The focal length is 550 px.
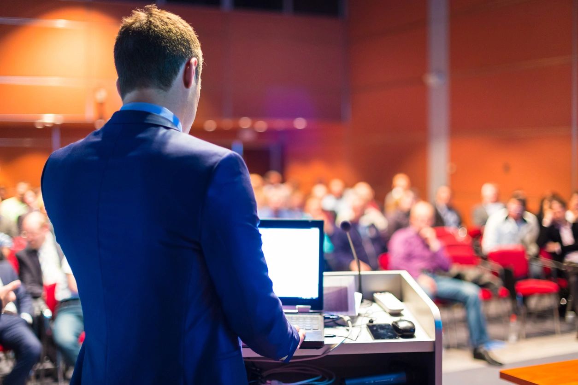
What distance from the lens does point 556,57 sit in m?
7.67

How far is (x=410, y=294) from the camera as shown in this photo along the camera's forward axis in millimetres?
2457

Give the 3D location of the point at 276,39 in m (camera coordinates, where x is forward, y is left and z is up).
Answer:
(11.06, 0.24, 3.05)

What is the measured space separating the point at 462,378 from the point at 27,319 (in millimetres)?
3349

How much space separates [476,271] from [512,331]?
2.27 feet

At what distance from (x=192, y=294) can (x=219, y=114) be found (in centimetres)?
986

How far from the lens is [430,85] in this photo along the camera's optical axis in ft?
32.2

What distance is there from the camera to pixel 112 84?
9578 millimetres

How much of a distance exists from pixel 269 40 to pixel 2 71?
4.85m

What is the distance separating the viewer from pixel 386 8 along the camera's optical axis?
10.7m

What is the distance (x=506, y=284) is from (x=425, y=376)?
154 inches

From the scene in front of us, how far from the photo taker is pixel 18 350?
372 cm

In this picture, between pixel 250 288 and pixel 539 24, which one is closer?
pixel 250 288

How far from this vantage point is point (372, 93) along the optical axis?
11141 millimetres

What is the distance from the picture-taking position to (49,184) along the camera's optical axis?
4.13 ft

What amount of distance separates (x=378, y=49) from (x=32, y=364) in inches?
353

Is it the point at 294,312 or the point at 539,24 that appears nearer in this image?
the point at 294,312

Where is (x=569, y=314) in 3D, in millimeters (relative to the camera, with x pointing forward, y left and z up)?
(6242, -3157, -1377)

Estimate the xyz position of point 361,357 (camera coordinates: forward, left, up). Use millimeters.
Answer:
(2490, -324, -742)

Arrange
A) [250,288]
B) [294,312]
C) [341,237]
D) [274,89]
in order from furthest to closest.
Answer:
1. [274,89]
2. [341,237]
3. [294,312]
4. [250,288]

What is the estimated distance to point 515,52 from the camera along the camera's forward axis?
8281 mm

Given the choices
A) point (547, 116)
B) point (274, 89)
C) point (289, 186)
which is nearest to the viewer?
point (547, 116)
